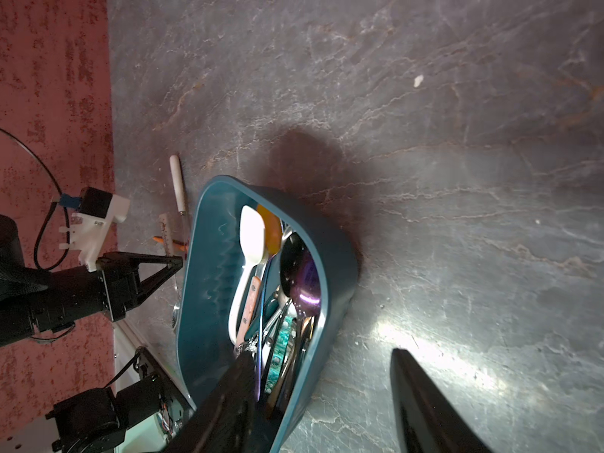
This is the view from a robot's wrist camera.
Would you agree or disagree that, from the camera's view, the handle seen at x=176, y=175 is not on the gripper's right? Answer: Agree
Would you agree or disagree that, from the camera's view, the handle is not on the gripper's left? Answer: Disagree
